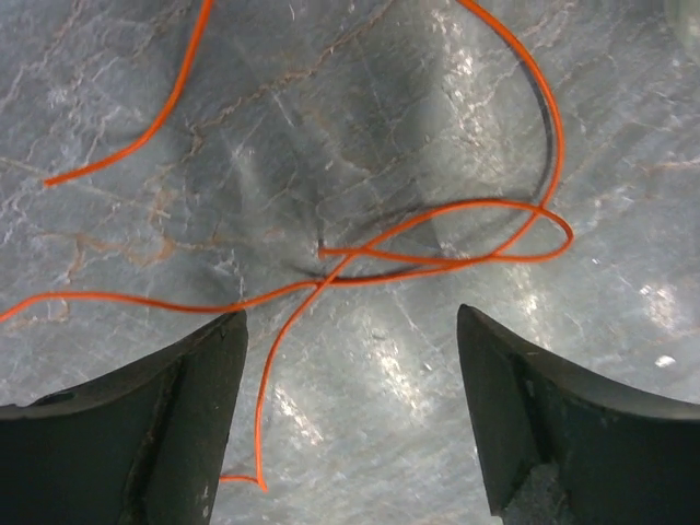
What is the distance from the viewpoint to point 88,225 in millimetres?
132

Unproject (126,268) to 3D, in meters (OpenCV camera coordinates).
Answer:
(-0.077, 0.002, 0.142)

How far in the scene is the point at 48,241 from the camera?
0.134 metres

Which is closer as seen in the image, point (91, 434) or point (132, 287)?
point (91, 434)

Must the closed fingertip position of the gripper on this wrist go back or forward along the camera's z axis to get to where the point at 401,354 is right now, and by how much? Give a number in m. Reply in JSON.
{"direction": "forward", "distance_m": 0.027}

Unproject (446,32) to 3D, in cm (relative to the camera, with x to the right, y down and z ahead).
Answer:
(2.3, -5.9, 10.8)

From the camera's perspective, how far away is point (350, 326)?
0.541 ft

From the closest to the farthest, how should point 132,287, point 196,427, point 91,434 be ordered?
1. point 91,434
2. point 196,427
3. point 132,287

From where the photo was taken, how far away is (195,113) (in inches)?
4.53

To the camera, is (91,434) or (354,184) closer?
(91,434)

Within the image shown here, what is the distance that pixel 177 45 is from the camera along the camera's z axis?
0.345 ft

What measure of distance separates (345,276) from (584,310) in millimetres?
98

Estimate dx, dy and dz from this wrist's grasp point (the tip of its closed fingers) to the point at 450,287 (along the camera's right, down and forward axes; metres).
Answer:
(0.037, -0.011, 0.008)

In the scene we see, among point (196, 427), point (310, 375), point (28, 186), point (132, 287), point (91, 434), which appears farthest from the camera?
point (310, 375)

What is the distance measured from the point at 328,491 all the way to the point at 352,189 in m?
0.182

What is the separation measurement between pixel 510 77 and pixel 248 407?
16.2cm

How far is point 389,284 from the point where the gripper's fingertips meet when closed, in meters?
0.019

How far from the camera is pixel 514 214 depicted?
14.2 cm

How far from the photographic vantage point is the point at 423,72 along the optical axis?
4.47 inches

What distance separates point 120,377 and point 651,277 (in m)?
0.179

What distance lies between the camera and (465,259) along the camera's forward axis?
151mm

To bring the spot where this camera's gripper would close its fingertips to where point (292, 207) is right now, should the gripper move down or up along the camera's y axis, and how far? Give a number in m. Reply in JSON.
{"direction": "up", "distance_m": 0.037}

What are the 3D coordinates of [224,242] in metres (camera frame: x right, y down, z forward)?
(-0.043, -0.007, 0.139)

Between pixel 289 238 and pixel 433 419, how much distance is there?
12.0 cm

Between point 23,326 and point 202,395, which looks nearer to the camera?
point 202,395

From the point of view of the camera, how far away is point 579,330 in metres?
0.177
